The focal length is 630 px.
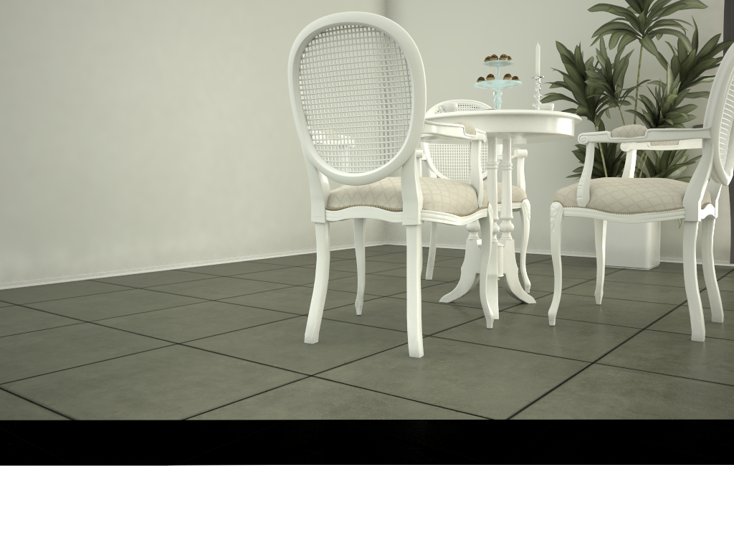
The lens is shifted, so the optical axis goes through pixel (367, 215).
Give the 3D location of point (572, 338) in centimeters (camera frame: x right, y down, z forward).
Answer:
(72, 43, 222)

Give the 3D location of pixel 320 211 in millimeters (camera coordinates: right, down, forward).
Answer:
(-157, -15, 2148)

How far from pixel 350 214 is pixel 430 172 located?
5.46ft

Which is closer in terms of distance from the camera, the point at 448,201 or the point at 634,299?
the point at 448,201

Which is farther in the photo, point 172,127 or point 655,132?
point 172,127

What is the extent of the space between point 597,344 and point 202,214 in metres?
3.00

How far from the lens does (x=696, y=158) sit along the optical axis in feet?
13.9

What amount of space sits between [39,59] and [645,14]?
3.53 metres

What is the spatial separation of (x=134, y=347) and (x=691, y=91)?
408 cm

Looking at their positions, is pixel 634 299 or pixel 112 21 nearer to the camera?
pixel 634 299

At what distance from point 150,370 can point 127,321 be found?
2.53ft

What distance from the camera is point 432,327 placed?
241 centimetres

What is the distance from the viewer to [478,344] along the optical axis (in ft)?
7.02

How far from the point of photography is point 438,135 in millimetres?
1978

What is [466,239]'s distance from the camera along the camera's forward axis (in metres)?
2.85

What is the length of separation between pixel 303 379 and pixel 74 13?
291 cm

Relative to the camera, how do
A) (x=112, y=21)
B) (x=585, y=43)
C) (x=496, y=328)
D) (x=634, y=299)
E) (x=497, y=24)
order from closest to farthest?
(x=496, y=328), (x=634, y=299), (x=112, y=21), (x=585, y=43), (x=497, y=24)

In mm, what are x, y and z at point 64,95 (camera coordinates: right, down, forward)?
(-1724, -683, 3611)

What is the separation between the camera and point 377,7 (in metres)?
5.93

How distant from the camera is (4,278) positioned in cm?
338

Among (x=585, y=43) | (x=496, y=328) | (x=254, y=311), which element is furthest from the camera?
(x=585, y=43)

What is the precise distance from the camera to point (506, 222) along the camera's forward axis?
2.82 m

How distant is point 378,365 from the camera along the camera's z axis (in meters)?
1.89
